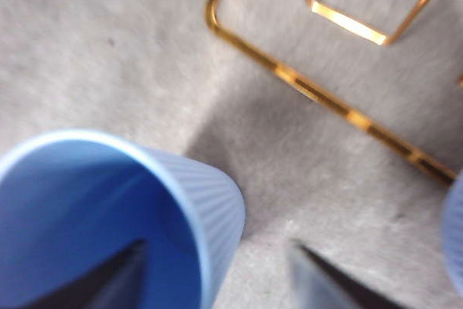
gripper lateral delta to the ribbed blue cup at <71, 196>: Left: 6.4 cm.
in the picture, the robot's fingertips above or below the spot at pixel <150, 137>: Below.
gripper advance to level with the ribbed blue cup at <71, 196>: 1.9 cm.
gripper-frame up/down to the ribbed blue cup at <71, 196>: Up: 1.3 cm.
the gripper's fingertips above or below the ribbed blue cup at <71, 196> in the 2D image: Below.
